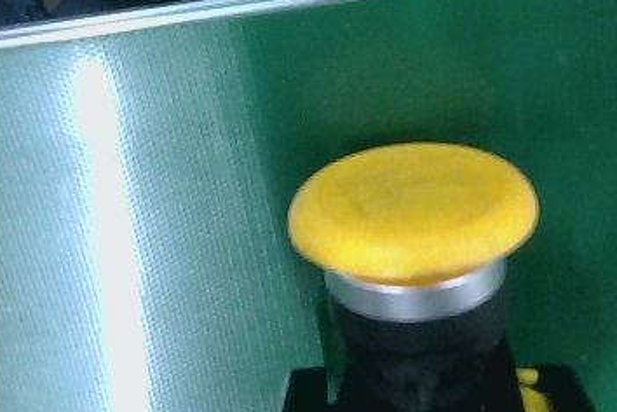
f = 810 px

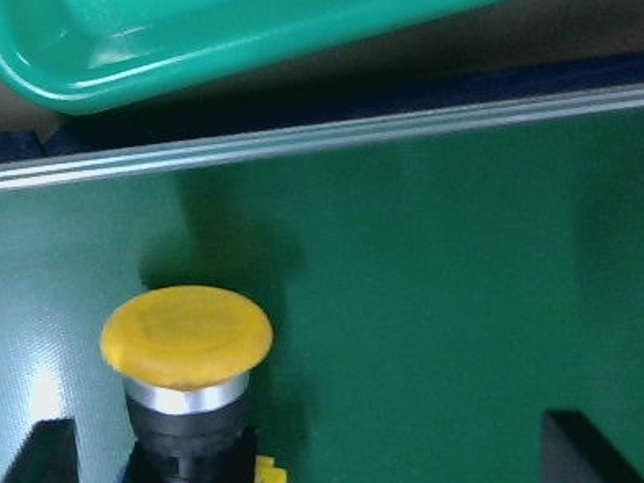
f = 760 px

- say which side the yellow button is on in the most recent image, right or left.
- left
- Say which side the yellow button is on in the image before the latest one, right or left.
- right
